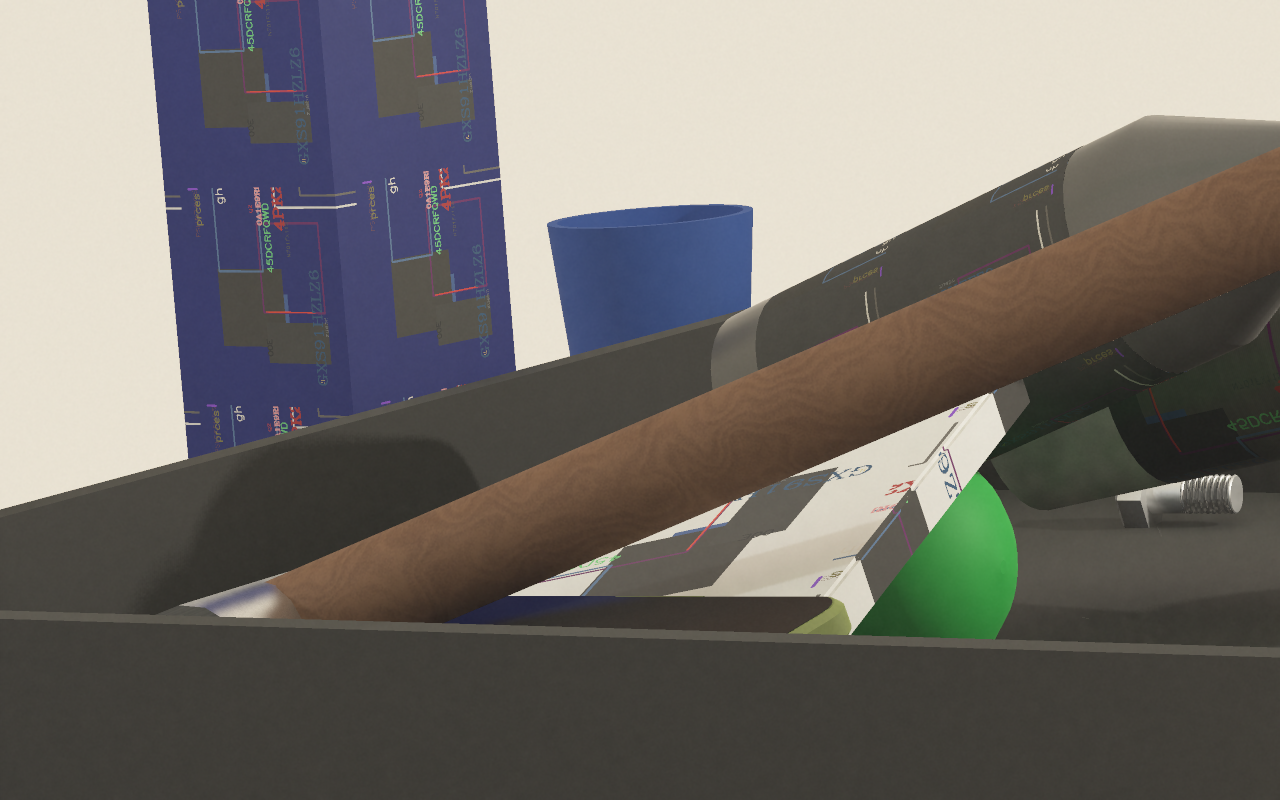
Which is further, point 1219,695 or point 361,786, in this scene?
point 361,786

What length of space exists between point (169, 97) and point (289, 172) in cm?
4.8

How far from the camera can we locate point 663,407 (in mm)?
1419

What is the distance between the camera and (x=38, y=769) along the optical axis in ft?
3.309

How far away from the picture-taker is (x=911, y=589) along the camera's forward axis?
1.192m

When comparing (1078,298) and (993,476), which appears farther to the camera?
(993,476)

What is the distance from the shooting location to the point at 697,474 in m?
1.068

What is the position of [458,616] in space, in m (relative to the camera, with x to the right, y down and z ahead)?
(-0.041, 0.049, 1.096)

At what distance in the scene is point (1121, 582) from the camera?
1.365 m

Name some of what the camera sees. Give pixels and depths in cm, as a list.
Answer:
- bolt (1181, 500): 144.9 cm

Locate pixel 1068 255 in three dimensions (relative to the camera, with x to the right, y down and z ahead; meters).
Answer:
(0.093, -0.031, 1.048)

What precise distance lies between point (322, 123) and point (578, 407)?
12.0cm

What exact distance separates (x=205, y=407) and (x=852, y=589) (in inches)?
13.33

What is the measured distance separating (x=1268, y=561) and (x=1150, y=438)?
0.105 meters

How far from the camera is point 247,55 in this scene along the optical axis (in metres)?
1.332

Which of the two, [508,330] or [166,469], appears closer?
[166,469]

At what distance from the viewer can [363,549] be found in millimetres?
1093

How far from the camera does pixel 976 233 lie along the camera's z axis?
4.009ft
